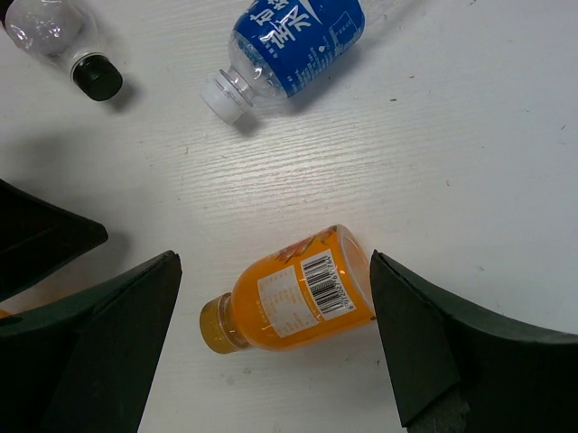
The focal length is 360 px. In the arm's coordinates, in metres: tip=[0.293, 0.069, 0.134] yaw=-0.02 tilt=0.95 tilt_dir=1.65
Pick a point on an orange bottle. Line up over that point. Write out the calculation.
Orange bottle: pixel (289, 293)
Spot straight below the gripper: (292, 255)
Error right in the image ≈ -0.001 m
Error up in the image ≈ -0.022 m
Image right, in the arm's axes = (cos(yaw), sin(yaw)) = (cos(-0.02), sin(-0.02)) = (1.000, -0.020)
Image up, in the arm's axes = (-sin(yaw), cos(yaw)) = (0.020, 1.000)
Move = error right × image right + error up × image up = -0.001 × (1.000, -0.020) + (-0.022) × (0.020, 1.000) = (-0.001, -0.022) m
New position = tip + move = (0.293, 0.069) + (-0.001, -0.022) = (0.292, 0.047) m
Distance to move = √((-0.001)² + (-0.022)²) = 0.022 m
Lined up to begin with (within 0.02 m)? 0.022 ≥ 0.02, so no
